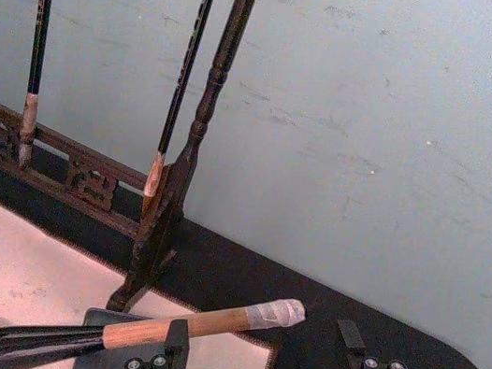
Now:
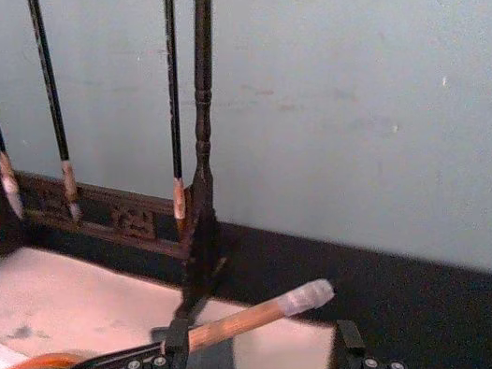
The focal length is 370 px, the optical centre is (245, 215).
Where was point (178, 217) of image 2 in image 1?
[147, 194]
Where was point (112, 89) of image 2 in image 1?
[99, 38]
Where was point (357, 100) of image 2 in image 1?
[346, 134]
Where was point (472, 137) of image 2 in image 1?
[435, 201]
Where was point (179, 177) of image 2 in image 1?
[163, 151]
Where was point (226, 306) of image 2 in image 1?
[166, 302]
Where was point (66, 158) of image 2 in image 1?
[35, 91]
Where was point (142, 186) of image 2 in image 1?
[98, 150]
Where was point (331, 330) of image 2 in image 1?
[268, 350]
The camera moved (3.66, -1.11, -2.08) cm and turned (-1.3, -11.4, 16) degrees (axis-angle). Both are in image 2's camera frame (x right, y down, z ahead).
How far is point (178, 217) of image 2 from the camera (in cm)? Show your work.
Same point in image 1: (147, 194)
Lens distortion: small
With the camera's turn undone = (147, 194) rotated by (1.3, 11.4, -16) degrees = (219, 203)
Shift in x = 219 - 178 = 41 px
Pixels from centre = 219 - 245 = -26 px
Depth = (focal length * move right - pixels from centre * move ahead) / shift = (370 * 3.66 - (-26) * (-2.08)) / 41 = (1354.2 - 54.08) / 41 = 1300.12 / 41 = 31.7 cm
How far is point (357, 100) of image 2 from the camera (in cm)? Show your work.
Same point in image 1: (346, 134)
Lens distortion: small
With the camera's turn undone = (346, 134) rotated by (1.3, 11.4, -16) degrees = (400, 82)
Shift in x = 400 - 357 = 43 px
Pixels from centre = 400 - 245 = 155 px
Depth = (focal length * move right - pixels from centre * move ahead) / shift = (370 * 3.66 - 155 * (-2.08)) / 43 = (1354.2 - (-322.4)) / 43 = 1676.6 / 43 = 39.0 cm
